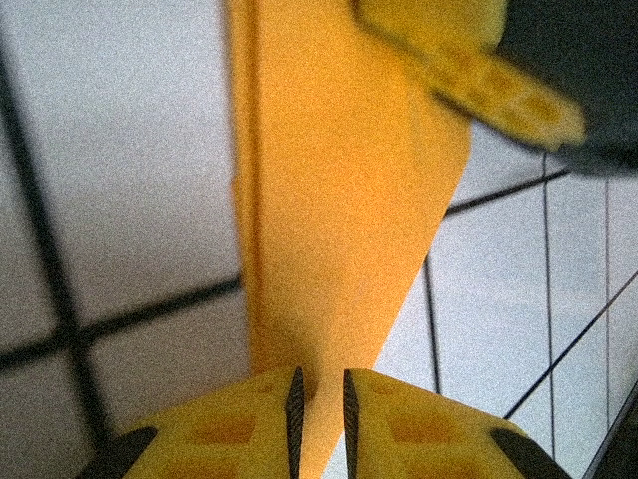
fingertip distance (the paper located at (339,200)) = 4.6 centimeters.
